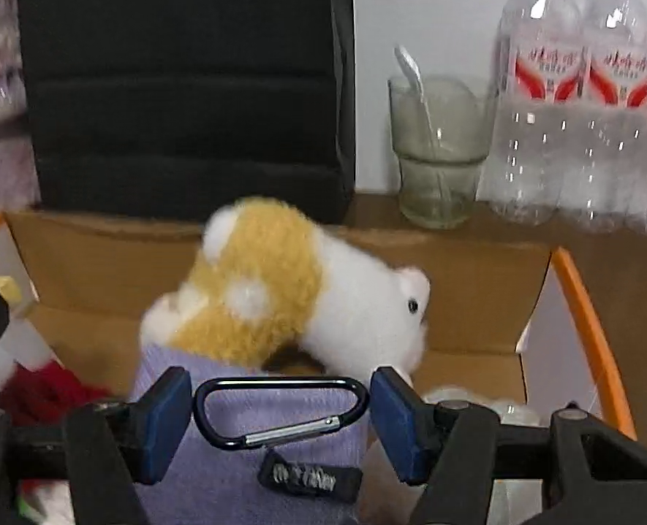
foreground pick, the purple cloth at pixel 207,492 vs the surface at 88,186	The purple cloth at pixel 207,492.
foreground pick, the small dark tag at pixel 310,477 vs the surface at 493,131	The small dark tag at pixel 310,477.
foreground pick, the surface at 379,323 vs the surface at 274,56	The surface at 379,323.
foreground pick, the surface at 531,288 vs the surface at 217,353	The surface at 217,353.
